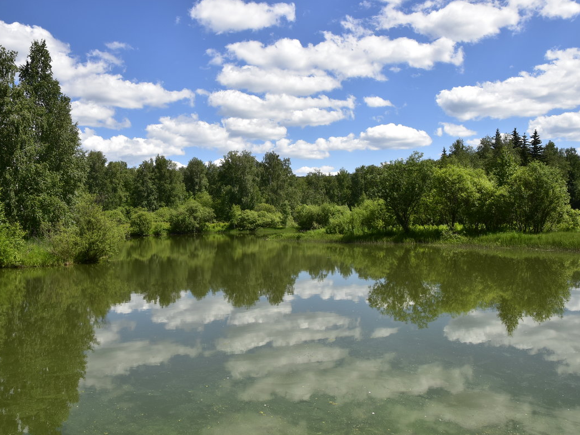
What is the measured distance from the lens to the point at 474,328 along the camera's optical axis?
900 centimetres

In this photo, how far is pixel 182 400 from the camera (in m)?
5.89

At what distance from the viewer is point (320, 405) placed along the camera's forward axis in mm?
5554

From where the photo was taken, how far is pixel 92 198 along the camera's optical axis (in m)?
29.5

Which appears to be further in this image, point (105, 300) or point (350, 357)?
point (105, 300)

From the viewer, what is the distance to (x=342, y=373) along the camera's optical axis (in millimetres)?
6660

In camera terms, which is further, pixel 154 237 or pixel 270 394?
pixel 154 237

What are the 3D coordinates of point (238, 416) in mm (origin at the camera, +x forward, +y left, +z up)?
(5326, 695, -2712)

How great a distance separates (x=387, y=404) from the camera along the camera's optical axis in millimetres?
5488

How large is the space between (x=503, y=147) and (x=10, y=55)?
51.2 meters

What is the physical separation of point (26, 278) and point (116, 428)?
15328 millimetres

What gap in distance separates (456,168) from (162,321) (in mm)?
27798

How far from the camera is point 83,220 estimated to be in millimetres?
22127

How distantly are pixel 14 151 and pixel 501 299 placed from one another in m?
25.6

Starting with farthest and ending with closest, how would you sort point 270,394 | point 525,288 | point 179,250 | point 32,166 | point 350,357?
point 179,250 → point 32,166 → point 525,288 → point 350,357 → point 270,394

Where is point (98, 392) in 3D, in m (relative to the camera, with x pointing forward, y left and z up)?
(6.29, 3.06, -2.79)

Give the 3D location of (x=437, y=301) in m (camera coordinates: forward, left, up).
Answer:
(11.77, -4.48, -2.54)

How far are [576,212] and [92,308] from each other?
32.1 meters

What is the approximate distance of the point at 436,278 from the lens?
15.4m

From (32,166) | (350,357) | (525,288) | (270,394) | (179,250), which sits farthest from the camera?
(179,250)

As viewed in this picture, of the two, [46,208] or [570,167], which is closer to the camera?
[46,208]

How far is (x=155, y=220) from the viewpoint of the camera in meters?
58.2

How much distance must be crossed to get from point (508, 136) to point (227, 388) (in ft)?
244
